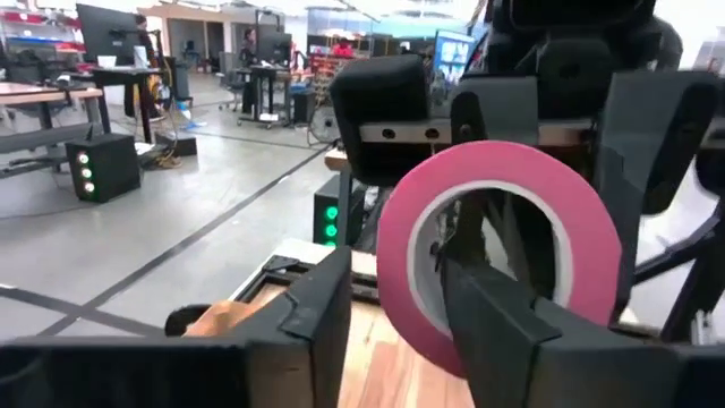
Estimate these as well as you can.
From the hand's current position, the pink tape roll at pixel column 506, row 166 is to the right.
